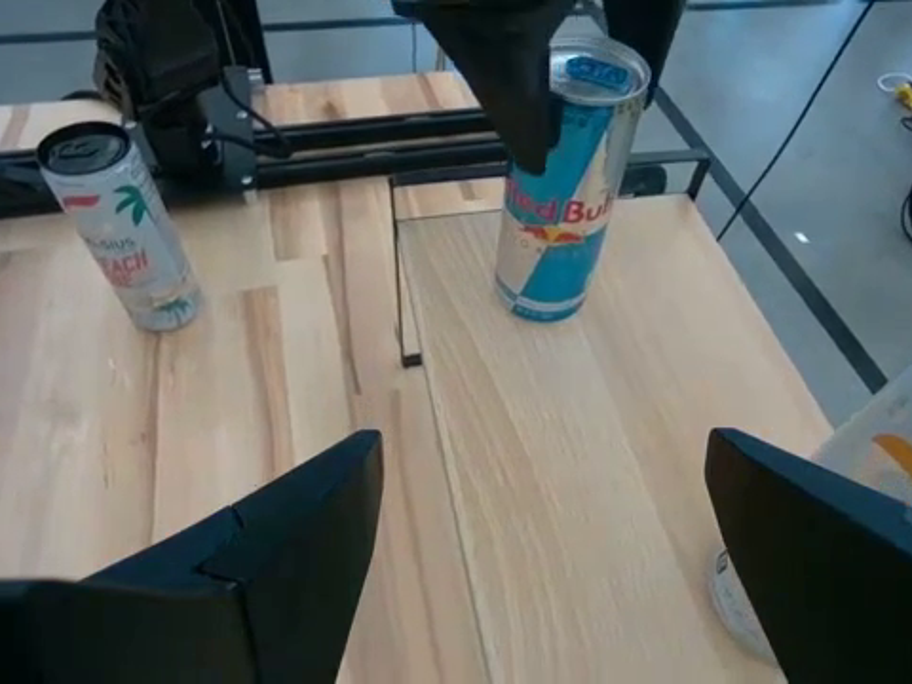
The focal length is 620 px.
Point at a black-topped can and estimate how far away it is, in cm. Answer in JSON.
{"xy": [92, 164], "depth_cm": 37.9}
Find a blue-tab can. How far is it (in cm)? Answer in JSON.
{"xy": [557, 211], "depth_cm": 27.3}
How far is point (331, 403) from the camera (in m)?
0.465
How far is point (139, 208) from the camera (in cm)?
40.6
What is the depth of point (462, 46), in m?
0.215
